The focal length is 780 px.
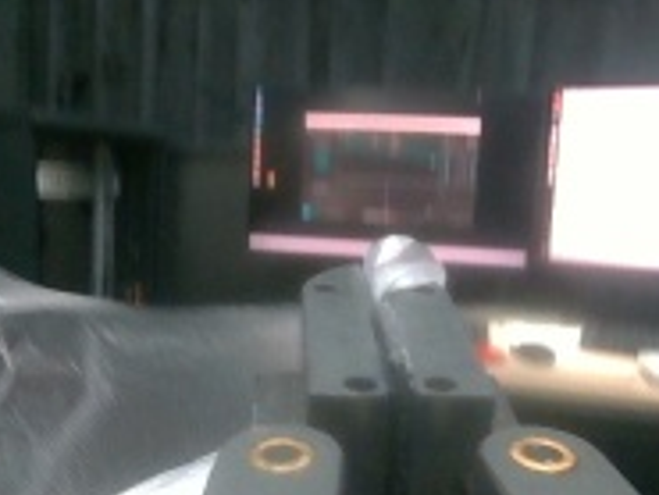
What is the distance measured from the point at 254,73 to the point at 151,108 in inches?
13.02

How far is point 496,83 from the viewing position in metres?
1.944

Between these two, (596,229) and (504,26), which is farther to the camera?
(504,26)

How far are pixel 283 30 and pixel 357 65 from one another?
23.2 cm

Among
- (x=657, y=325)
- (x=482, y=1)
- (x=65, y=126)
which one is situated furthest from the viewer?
(x=482, y=1)

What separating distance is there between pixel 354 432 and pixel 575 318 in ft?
5.155

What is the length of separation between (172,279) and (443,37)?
91.6 cm

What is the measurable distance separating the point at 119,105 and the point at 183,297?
0.655 m

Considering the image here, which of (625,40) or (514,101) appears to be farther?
(625,40)

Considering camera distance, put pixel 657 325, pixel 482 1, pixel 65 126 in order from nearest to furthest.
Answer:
pixel 657 325, pixel 65 126, pixel 482 1

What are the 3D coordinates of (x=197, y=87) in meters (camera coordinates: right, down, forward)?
(-0.369, -0.442, 2.186)

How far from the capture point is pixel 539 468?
7.1 cm

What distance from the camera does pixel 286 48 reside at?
210.3 centimetres

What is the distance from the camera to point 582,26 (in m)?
1.878

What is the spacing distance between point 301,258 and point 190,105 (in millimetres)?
702

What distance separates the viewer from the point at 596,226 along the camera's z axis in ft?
4.983

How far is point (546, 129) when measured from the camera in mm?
1565

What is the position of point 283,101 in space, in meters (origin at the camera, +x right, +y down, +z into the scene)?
(-0.101, -0.309, 1.686)

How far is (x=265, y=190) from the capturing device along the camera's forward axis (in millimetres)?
1705

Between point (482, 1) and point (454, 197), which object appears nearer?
point (454, 197)

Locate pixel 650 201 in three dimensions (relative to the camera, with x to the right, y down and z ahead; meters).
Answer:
(0.595, -0.083, 1.467)

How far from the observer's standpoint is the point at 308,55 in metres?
2.088

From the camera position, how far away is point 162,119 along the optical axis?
87.57 inches
